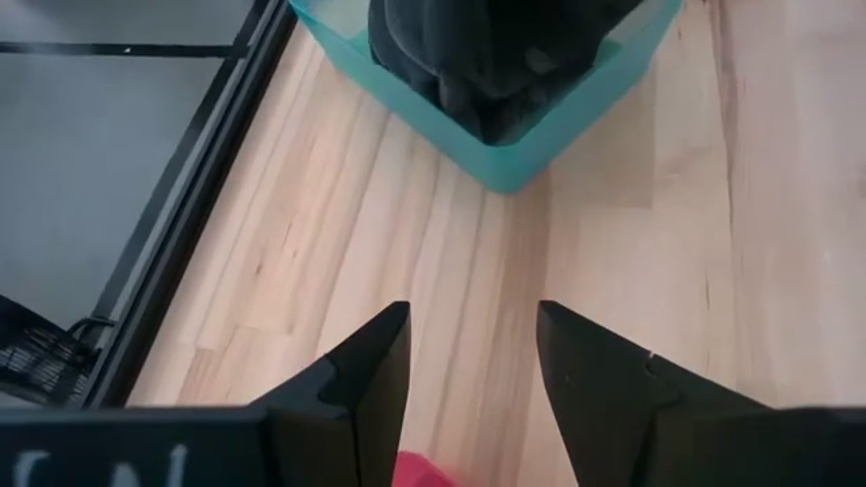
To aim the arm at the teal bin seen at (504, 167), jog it 1.3 in to the right and 0.3 in up.
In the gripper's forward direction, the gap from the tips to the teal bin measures 7.3 in.
